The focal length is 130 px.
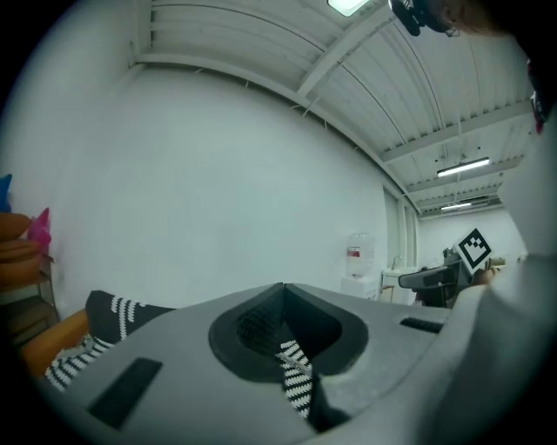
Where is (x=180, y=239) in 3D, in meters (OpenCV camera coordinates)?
(-0.604, 0.118, 0.680)

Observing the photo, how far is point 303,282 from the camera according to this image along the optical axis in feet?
3.347

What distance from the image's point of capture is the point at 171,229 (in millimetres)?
662

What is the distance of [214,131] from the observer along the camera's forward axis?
0.848 metres

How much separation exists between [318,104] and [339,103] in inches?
12.06

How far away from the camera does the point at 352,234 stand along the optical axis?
1280 millimetres

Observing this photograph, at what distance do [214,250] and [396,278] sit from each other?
7.786 feet

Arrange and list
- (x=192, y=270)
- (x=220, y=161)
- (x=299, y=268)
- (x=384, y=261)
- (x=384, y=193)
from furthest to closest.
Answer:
(x=384, y=193)
(x=384, y=261)
(x=299, y=268)
(x=220, y=161)
(x=192, y=270)

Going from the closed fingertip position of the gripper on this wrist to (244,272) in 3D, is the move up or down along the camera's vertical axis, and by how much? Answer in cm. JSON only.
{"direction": "down", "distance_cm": 29.8}

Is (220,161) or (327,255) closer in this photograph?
(220,161)

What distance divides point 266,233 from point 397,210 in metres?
3.833

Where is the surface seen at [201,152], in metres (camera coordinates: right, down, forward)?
(-0.561, -0.483, 0.793)

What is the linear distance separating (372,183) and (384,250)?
1.128 meters

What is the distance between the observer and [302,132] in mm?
1277

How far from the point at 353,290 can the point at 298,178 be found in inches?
46.97

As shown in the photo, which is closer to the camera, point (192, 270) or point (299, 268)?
point (192, 270)

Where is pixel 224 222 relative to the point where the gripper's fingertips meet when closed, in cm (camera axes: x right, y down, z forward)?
(-37.4, -3.5, 70.7)

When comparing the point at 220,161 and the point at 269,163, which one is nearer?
the point at 220,161

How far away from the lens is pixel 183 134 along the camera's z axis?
73.4 cm

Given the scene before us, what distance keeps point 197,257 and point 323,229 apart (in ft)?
3.438

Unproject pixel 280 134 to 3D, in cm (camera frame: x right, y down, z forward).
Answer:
(0.4, -83.1, 113.5)

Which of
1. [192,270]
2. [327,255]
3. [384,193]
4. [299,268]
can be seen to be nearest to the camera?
[192,270]

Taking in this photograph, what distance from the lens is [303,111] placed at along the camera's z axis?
1.330 metres

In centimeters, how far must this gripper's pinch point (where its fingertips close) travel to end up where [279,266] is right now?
89.0

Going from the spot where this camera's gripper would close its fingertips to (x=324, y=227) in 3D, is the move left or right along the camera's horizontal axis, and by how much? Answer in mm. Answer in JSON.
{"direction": "right", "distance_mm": 409}

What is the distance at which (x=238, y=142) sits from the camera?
93.3cm

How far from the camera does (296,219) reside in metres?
1.077
